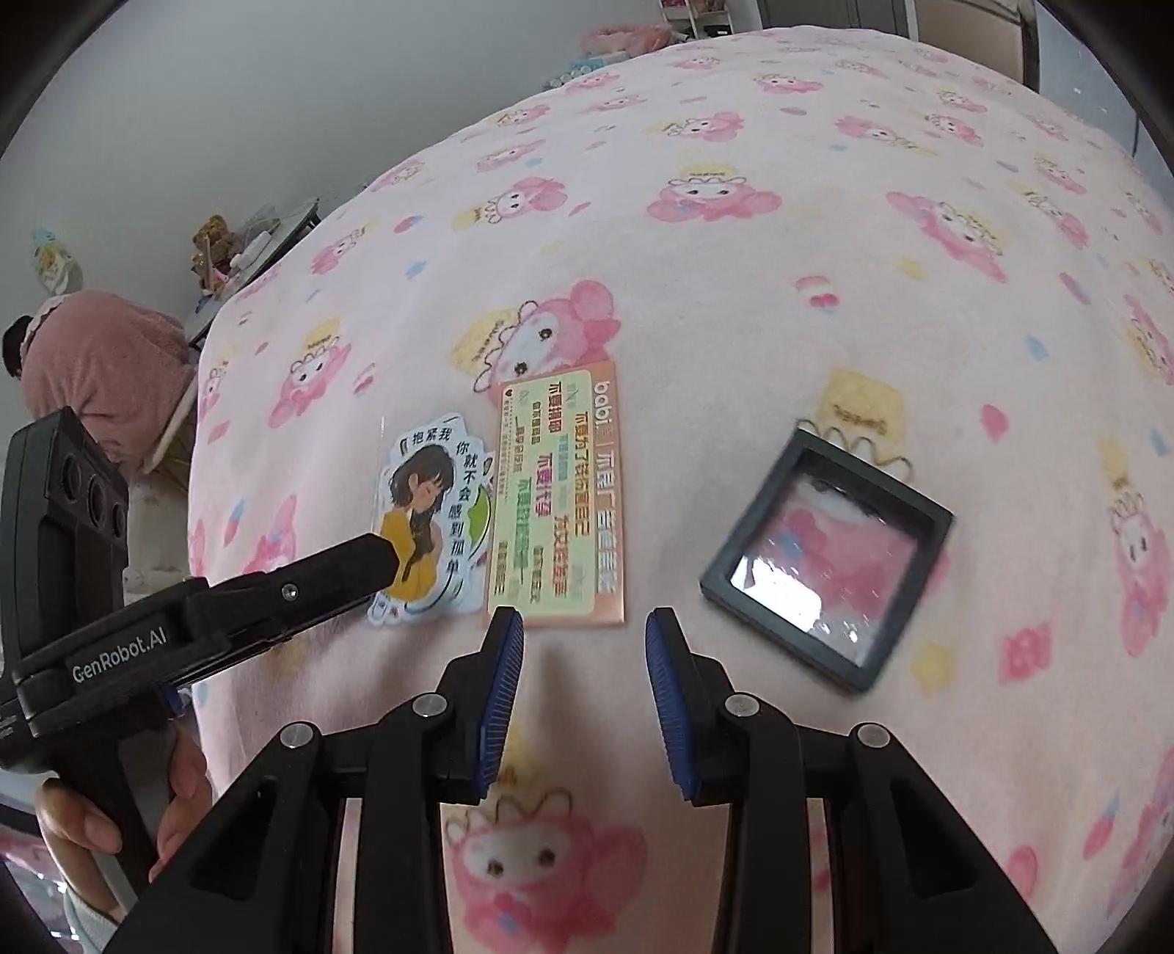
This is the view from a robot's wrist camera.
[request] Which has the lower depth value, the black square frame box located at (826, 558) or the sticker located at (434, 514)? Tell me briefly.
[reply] Looks like the black square frame box.
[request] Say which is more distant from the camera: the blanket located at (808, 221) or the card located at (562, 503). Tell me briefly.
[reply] Looks like the blanket.
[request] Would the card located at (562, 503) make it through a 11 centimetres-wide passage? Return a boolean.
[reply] true
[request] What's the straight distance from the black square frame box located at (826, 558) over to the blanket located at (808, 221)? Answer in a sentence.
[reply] It's about 20.0 centimetres.
